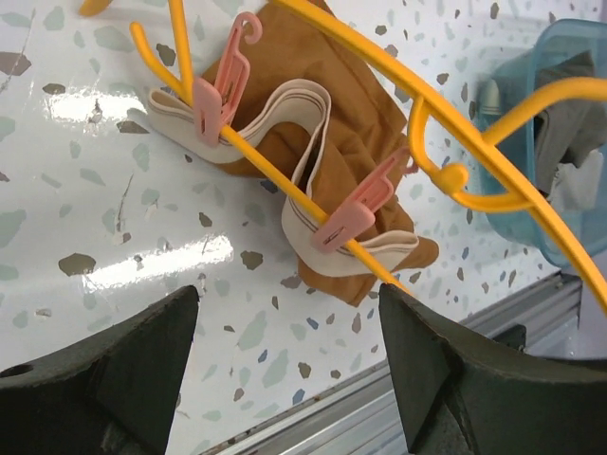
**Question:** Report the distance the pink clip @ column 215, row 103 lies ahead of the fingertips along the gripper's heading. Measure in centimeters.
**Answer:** Approx. 8.8 cm.

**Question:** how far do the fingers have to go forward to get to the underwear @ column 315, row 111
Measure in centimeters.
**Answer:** Looks like 15.1 cm.

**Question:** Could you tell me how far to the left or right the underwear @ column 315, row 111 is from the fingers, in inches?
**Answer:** Maybe 0.5 in right.

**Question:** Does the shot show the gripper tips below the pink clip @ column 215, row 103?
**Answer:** Yes.

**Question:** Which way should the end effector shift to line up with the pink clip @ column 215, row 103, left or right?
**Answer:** Easy: left.

